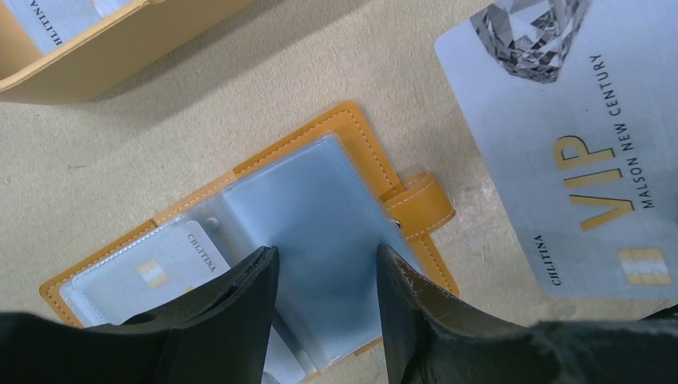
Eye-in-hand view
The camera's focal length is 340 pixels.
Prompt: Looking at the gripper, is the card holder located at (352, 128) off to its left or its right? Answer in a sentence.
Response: To bring the tool in line with the card holder located at (352, 128), nudge it right.

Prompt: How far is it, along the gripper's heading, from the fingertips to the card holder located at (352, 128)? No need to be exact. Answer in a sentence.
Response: Ignoring sideways offset, the card holder located at (352, 128) is ahead of the fingertips along the tool axis by 4 cm.

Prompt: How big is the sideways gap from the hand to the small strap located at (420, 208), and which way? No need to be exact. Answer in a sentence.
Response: To line the gripper up with the small strap located at (420, 208), it needs to move 4 cm right.

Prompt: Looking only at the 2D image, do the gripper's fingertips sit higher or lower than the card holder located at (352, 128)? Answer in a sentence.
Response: The gripper's fingertips are lower in the 2D image.

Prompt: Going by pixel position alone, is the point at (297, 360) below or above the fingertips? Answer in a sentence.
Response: In the camera image, the point at (297, 360) is below the fingertips.

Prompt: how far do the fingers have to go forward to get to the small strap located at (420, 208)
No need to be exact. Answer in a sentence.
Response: The along-axis distance from the fingertips to the small strap located at (420, 208) works out to 1 cm.

